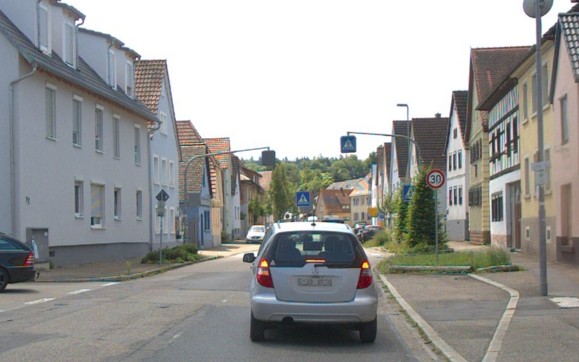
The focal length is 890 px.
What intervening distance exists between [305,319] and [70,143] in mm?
22634

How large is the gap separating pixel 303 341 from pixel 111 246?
2650 cm

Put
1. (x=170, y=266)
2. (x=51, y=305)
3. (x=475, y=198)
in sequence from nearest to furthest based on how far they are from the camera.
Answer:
1. (x=51, y=305)
2. (x=170, y=266)
3. (x=475, y=198)

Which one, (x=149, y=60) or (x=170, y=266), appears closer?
(x=170, y=266)

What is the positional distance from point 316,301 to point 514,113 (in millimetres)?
29225

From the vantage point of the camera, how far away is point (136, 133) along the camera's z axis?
42.2 metres

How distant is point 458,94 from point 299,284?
56.2m

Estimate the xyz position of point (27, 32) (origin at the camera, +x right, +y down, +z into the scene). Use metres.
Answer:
(-9.09, -4.90, 30.37)

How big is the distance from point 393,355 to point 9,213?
1986 cm

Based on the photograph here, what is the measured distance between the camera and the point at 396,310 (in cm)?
1677

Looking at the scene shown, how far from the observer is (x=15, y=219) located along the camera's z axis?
27.8 meters

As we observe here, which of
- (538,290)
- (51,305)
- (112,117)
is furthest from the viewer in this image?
(112,117)

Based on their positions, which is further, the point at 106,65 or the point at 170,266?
the point at 106,65

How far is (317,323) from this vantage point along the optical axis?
11.8 m

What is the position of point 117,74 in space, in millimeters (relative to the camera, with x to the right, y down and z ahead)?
(-8009, -4695, 40972)

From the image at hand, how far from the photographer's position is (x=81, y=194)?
1328 inches

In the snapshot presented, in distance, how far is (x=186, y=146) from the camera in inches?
2416

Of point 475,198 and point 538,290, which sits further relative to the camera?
point 475,198

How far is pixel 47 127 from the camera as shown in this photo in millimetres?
30373

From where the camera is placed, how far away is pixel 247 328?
13.5m

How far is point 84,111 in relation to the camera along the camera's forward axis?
3419 cm

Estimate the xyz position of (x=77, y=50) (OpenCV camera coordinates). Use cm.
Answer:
(-924, -544, 3837)

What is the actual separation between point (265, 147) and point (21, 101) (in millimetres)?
26038
